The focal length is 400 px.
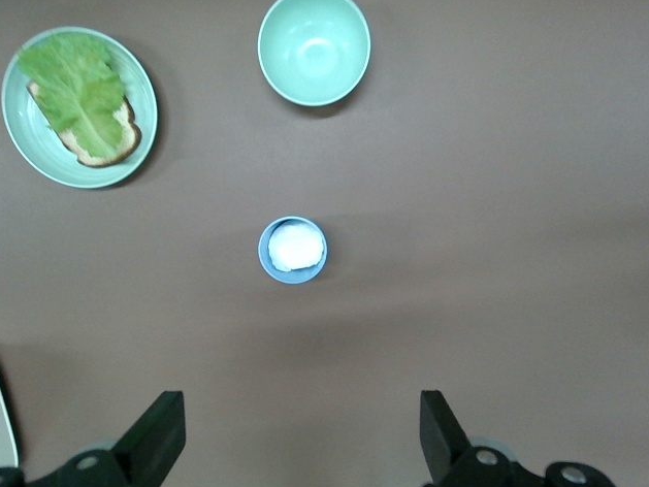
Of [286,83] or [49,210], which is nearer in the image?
[286,83]

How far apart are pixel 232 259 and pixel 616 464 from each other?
26.15 inches

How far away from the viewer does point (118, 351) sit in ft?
1.95

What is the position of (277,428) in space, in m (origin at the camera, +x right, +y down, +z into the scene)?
(-0.073, 0.284, 0.607)

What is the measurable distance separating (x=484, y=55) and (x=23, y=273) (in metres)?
0.71

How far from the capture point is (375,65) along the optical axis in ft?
1.74

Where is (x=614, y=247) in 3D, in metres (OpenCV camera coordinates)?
(0.411, 0.005, 0.557)

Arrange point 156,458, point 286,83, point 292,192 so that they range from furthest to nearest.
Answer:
point 292,192, point 286,83, point 156,458

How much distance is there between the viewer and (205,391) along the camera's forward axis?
0.60 m

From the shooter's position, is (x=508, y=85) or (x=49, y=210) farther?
(x=49, y=210)

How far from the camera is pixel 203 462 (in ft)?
2.03

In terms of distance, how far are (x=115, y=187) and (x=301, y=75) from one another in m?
0.30

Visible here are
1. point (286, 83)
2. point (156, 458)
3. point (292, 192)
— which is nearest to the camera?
point (156, 458)

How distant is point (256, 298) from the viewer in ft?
1.90

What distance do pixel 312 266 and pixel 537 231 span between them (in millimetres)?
320

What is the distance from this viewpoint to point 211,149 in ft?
1.81

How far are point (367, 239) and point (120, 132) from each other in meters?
0.36

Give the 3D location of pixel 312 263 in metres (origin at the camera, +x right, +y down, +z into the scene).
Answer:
(-0.017, 0.028, 0.552)

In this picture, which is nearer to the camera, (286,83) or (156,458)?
(156,458)

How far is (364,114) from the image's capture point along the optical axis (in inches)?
21.23

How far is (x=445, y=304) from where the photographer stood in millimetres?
574

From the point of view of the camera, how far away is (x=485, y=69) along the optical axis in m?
0.53

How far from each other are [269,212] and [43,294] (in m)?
0.36
